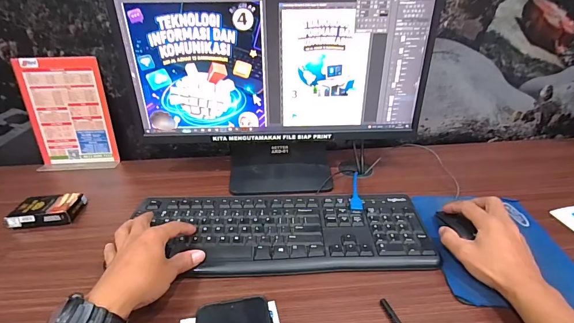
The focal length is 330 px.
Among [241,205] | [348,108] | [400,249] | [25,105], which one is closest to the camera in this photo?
[400,249]

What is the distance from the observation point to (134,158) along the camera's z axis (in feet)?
2.339

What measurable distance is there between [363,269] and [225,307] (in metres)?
0.180

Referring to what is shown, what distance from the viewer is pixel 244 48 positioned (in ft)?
1.711

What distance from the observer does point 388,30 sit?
0.516m

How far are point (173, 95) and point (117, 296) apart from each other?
34.5 cm

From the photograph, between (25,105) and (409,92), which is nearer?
(409,92)

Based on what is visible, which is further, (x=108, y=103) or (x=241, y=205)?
(x=108, y=103)

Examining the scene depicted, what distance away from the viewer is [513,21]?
65.0 centimetres

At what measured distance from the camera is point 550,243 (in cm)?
46.4

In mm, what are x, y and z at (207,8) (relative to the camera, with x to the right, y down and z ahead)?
(-120, -231, 492)

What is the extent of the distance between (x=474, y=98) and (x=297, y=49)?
1.473ft

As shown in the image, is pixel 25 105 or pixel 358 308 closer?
pixel 358 308

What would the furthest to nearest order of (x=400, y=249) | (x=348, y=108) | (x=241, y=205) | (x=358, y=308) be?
(x=348, y=108), (x=241, y=205), (x=400, y=249), (x=358, y=308)

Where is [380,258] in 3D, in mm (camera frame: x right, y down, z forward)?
(124, 127, 431)

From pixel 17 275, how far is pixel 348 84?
21.81 inches

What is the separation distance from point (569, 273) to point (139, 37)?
68.9 cm

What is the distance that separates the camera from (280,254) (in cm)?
43.1

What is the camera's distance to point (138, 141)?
2.318ft

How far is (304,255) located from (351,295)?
0.076 m

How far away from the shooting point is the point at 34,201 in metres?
0.539

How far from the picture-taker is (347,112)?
58.0 cm

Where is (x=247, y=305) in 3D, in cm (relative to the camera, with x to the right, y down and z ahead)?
(-4.5, 16.3, 36.9)
